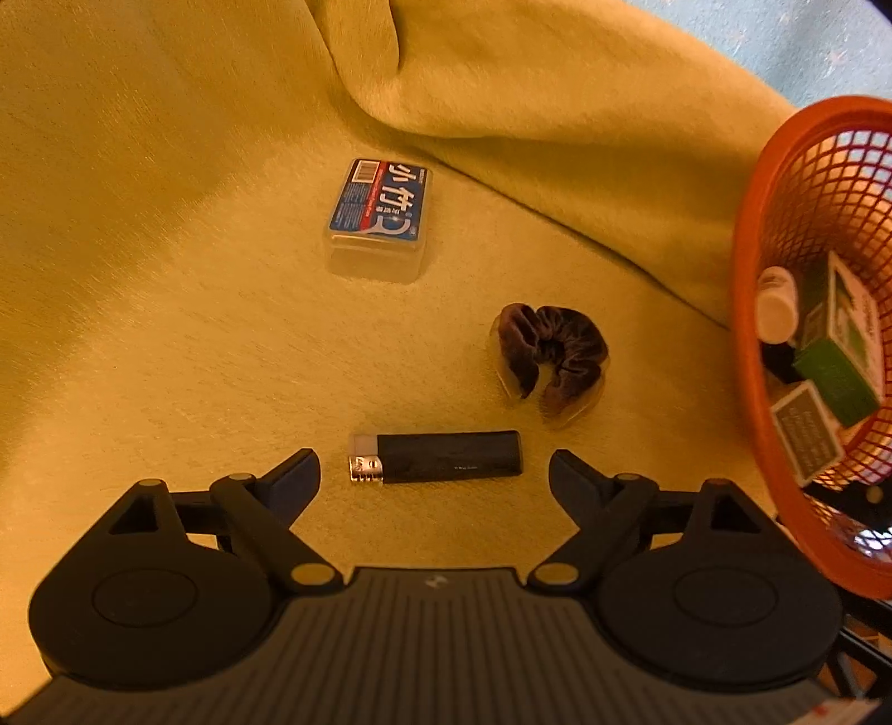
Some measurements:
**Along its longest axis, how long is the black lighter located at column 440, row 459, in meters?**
0.081 meters

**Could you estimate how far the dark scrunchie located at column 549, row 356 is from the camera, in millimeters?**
202 millimeters

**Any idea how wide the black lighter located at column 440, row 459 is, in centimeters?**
2.2 centimeters

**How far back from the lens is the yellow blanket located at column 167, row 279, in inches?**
8.2 inches

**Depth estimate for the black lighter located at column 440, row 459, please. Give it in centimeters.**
18.5 centimeters

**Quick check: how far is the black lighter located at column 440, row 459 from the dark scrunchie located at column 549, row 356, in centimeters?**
7.5 centimeters

